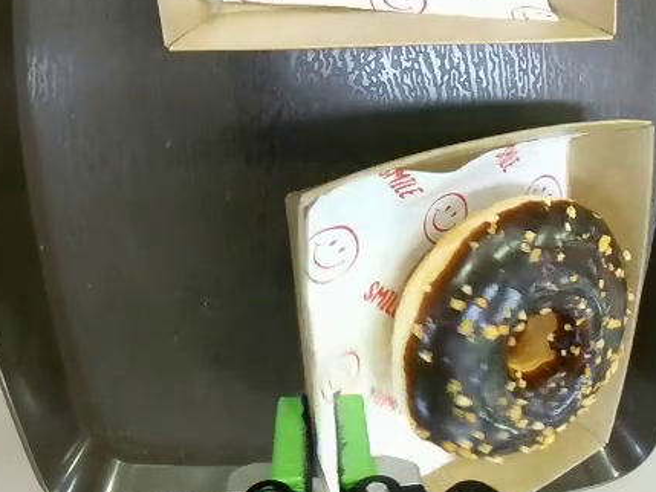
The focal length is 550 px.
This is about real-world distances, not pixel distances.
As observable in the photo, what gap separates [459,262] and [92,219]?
13.1 centimetres

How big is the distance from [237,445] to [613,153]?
0.193 m

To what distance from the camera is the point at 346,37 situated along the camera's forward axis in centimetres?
14.5

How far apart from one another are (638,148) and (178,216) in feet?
0.527

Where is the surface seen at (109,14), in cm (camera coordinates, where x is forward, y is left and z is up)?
(16.6, 7.4, 7.8)

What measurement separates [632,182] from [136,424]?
22.0 centimetres

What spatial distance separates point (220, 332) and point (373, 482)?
12.0cm

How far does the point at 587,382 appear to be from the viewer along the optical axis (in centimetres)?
16.3

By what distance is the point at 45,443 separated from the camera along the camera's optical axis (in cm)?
20.5

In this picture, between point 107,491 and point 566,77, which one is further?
point 107,491

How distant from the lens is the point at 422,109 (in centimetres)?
18.5

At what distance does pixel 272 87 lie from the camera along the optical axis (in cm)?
17.9

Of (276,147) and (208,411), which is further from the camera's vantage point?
(208,411)

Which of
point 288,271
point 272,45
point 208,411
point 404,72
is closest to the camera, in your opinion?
point 272,45

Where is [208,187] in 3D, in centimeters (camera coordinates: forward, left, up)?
(19.0, 4.2, 2.1)

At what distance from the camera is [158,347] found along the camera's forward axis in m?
0.212

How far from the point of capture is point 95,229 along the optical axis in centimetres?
19.2

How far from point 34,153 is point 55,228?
29 millimetres

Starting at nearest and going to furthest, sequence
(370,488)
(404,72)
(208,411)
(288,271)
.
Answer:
(370,488), (404,72), (288,271), (208,411)

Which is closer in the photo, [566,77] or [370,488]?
[370,488]

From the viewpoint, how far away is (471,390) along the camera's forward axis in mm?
150

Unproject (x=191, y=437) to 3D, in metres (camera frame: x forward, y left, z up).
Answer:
(0.230, 0.060, -0.084)

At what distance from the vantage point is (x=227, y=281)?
8.01 inches
